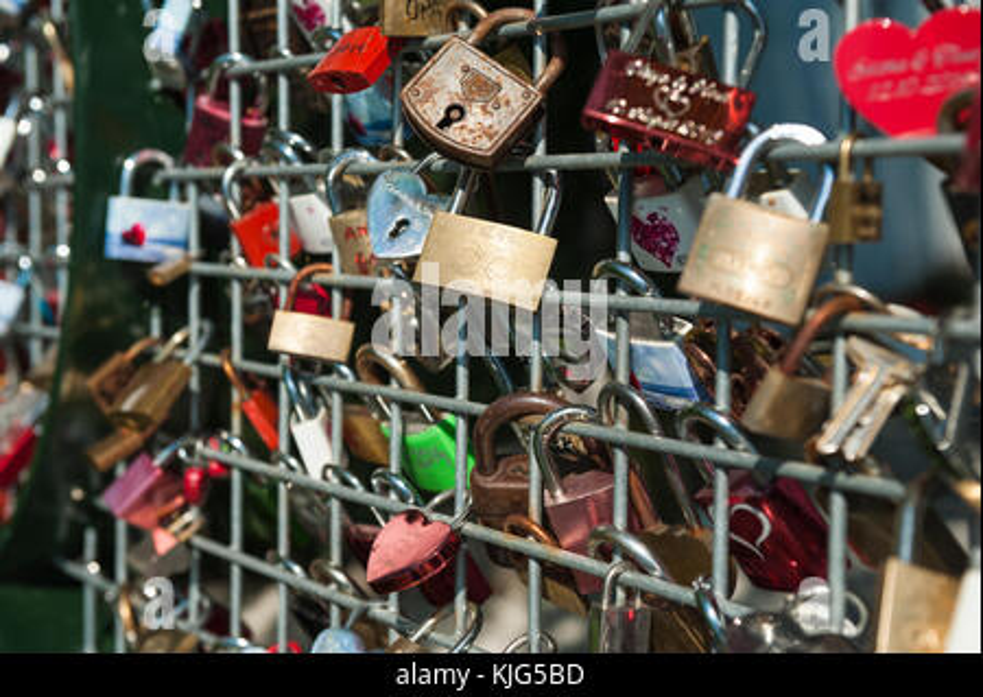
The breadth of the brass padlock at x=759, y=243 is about 0.04m.
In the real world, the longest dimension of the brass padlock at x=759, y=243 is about 0.06m.
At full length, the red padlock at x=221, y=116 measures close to 0.06m.
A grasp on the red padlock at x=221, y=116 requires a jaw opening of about 0.04m.
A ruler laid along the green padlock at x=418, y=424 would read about 0.07m.
